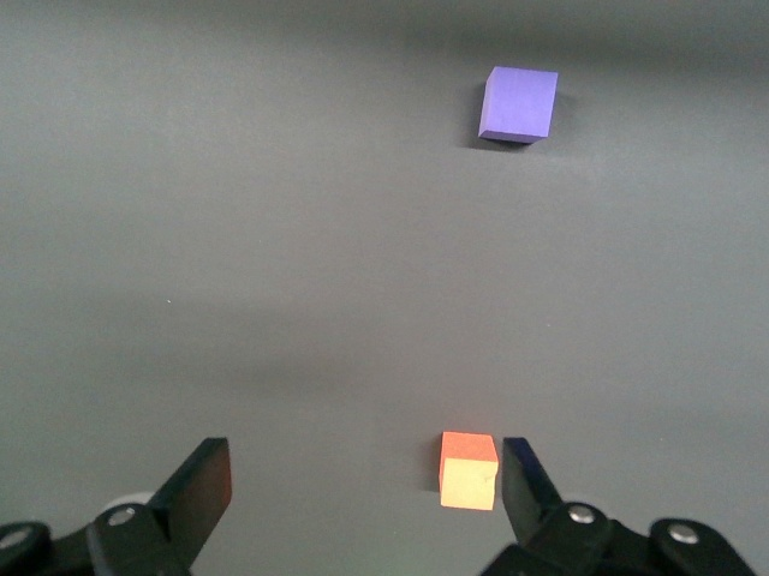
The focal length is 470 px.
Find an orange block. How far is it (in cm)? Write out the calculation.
Location: (469, 472)
Opposite edges: (464, 507), (472, 433)
Size in the image = √((472 - 464)² + (507 - 433)²) = 74 px
Actual size ≈ 8.5 cm
Distance = focal length · actual size / size in the image = 470 · 8.5 / 74 = 54.0 cm
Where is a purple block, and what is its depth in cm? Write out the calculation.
Location: (519, 105)
Opposite edges: (514, 142), (522, 68)
Size in the image = √((522 - 514)² + (142 - 68)²) = 74 px
Actual size ≈ 7.0 cm
Distance = focal length · actual size / size in the image = 470 · 7.0 / 74 = 44.5 cm
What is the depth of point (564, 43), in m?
0.493
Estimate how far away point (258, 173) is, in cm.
54.2
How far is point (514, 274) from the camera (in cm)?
54.4
